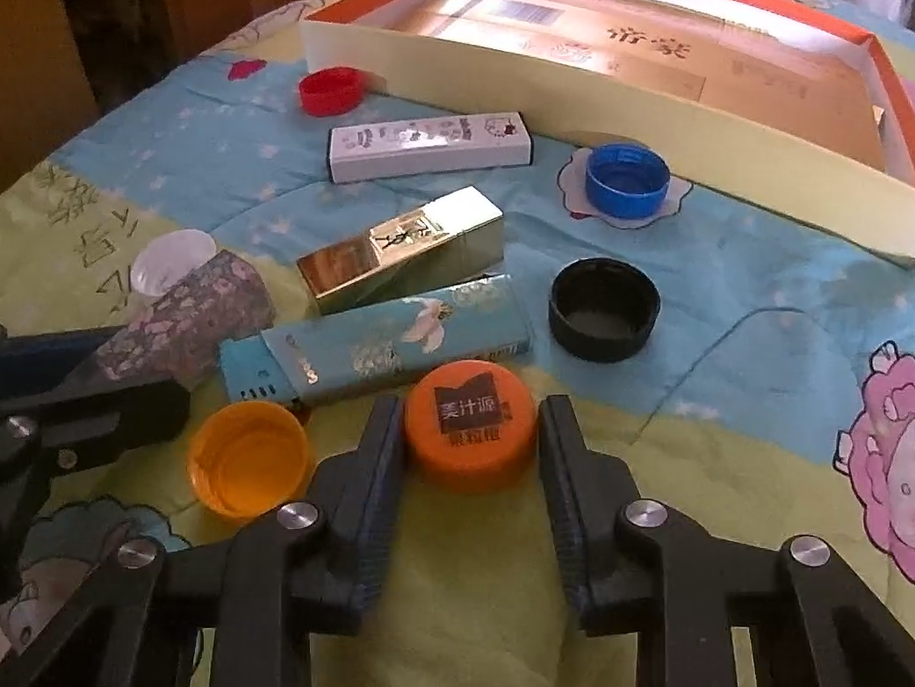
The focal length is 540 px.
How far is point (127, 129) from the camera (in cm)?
22.9
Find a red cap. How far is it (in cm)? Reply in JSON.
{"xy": [333, 91], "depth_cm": 23.9}
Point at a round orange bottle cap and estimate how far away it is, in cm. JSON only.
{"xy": [469, 421], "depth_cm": 11.4}
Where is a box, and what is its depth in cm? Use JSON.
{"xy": [586, 91], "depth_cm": 19.5}
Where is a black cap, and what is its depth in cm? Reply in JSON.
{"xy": [606, 301], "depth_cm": 14.4}
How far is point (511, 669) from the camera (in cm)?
8.7
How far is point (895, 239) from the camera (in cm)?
16.1
